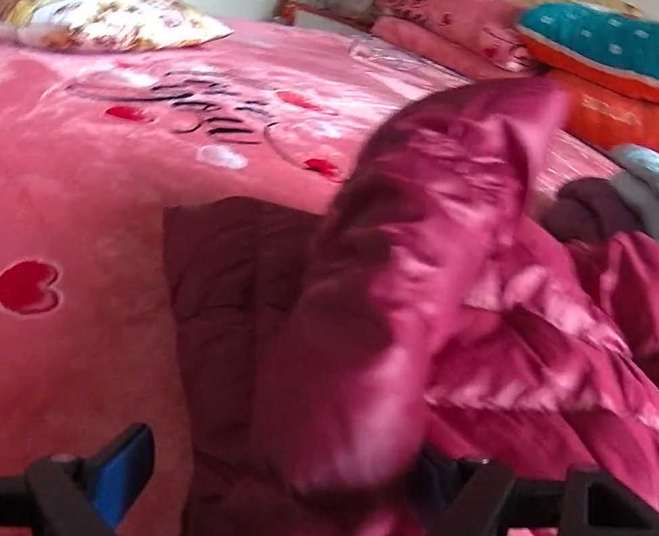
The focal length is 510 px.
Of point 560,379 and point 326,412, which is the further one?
point 560,379

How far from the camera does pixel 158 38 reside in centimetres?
67.7

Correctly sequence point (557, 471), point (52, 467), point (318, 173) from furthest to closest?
point (318, 173) > point (557, 471) > point (52, 467)

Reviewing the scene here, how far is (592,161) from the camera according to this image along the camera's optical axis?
103.4 cm

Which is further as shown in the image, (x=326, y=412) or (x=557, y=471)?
(x=557, y=471)

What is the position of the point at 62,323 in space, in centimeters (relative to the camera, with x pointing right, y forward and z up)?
(-12.6, 21.5, -2.5)

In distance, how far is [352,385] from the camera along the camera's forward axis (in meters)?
0.120

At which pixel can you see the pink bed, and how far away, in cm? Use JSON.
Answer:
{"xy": [18, 193], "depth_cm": 28.8}

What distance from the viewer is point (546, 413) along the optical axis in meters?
0.171

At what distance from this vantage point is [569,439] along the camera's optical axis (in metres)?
0.161

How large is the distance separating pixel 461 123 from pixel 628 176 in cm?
40.6

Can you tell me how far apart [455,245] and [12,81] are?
0.539 metres

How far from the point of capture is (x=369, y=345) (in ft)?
0.418

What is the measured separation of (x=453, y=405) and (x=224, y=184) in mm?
269

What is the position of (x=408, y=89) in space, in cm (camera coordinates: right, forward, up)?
(16.1, 95.2, 35.2)

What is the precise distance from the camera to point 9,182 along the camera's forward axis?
0.972 ft

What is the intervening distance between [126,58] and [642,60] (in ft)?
3.655

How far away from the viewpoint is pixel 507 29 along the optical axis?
129.6cm
